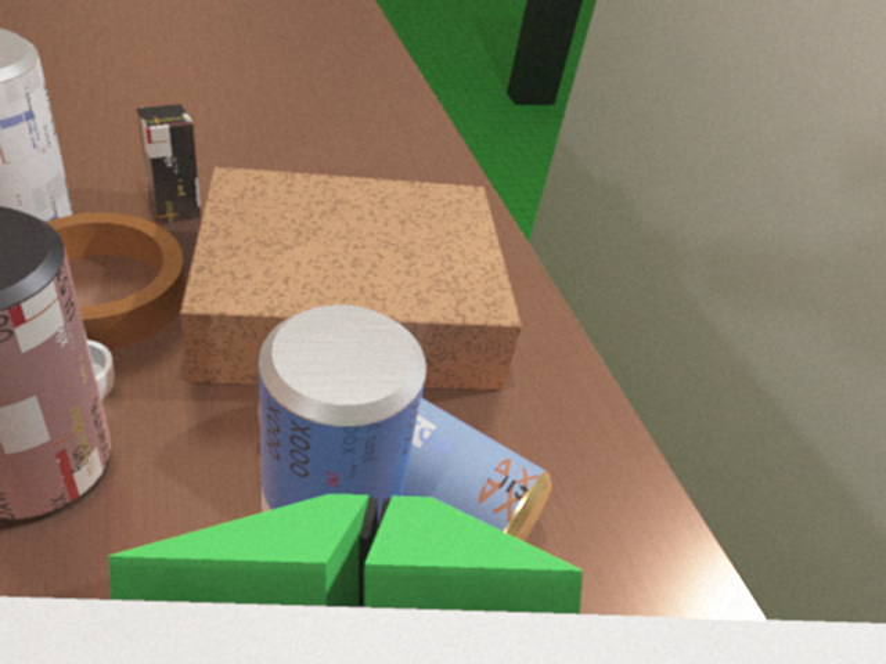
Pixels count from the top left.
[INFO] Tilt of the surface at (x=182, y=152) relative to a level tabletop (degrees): 90
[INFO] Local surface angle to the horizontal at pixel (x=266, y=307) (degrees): 1
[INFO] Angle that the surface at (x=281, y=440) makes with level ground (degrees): 90
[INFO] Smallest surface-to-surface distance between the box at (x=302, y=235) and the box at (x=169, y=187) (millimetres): 20
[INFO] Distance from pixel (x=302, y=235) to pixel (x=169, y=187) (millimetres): 117
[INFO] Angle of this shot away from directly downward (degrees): 48
